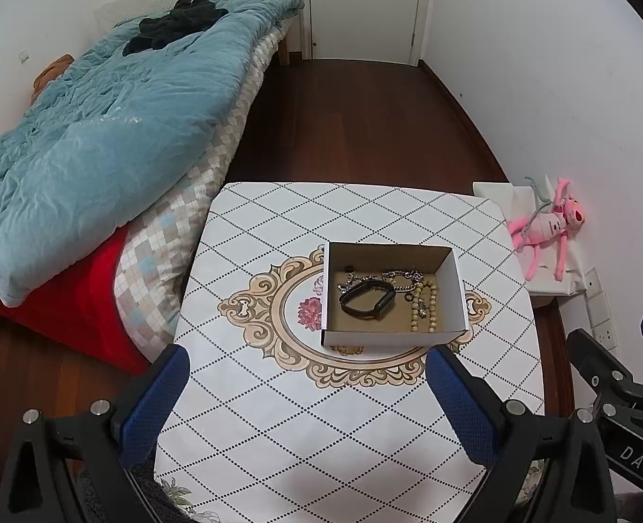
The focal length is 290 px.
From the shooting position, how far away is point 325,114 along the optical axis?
1.373 metres

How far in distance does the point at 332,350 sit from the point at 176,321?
245mm

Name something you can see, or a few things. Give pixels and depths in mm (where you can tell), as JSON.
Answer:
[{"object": "diamond-pattern cloth", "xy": [304, 436], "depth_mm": 300}, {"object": "silver chain", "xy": [399, 278]}, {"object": "open cardboard box", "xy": [456, 289], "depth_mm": 339}, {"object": "black band", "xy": [367, 301]}, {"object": "blue quilt", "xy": [92, 140], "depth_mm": 333}]

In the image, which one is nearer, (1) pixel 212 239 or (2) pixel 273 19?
(1) pixel 212 239

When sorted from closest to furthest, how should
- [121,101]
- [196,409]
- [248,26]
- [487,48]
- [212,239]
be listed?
[196,409], [212,239], [121,101], [248,26], [487,48]

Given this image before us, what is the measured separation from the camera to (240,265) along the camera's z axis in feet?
1.370

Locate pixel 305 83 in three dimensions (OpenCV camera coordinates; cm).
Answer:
(-8.7, -112.3, 157.3)

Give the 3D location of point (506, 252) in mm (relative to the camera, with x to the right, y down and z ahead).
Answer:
(331, -16, 438)

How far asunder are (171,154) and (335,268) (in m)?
0.335

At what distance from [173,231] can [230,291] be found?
6.23 inches

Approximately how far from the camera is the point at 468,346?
1.174ft

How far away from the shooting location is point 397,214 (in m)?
0.472

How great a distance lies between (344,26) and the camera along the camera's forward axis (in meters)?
1.553

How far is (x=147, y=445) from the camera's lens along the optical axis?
64mm

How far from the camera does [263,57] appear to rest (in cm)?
90.4

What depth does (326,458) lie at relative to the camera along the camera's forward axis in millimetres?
286

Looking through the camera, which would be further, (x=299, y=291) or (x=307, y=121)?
(x=307, y=121)

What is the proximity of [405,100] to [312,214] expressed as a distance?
1.465 metres
